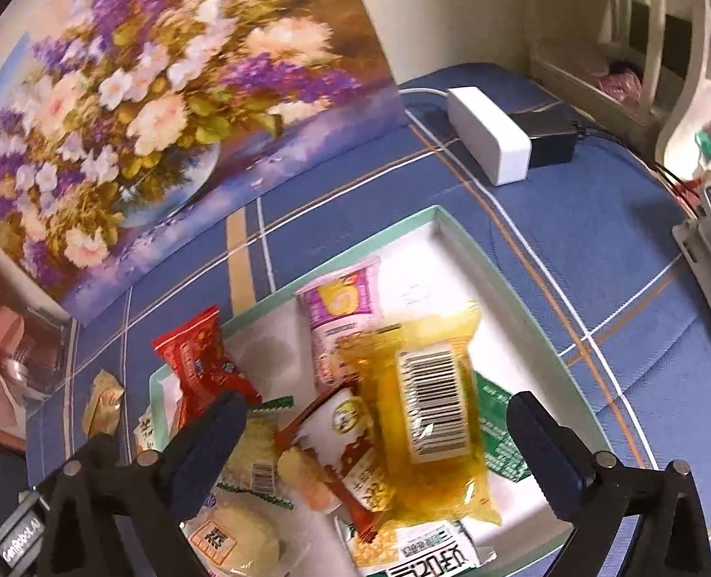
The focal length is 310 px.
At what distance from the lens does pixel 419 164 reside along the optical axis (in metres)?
0.28

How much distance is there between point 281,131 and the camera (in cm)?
29.7

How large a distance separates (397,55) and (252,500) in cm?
52.2

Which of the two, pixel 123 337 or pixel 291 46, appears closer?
pixel 291 46

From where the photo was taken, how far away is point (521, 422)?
0.08 meters

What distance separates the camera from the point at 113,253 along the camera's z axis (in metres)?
0.33

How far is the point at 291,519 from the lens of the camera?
0.564 ft

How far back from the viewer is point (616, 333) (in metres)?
0.16

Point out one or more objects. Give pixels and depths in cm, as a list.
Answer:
- translucent yellow snack packet [430,415]: 11.9 cm

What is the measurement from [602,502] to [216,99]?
37.5 cm

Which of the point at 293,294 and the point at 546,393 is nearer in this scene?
the point at 546,393

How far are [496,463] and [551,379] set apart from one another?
0.06 m

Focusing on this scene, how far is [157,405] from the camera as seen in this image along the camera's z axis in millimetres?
228

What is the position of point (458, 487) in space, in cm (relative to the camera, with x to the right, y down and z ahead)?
(4.2, 8.3, 10.7)

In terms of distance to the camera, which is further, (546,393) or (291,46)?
(291,46)

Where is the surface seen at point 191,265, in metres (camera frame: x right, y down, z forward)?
(-0.194, -0.028, 0.333)

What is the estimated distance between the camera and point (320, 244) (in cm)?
27.6

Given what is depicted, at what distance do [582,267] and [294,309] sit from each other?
0.22 metres
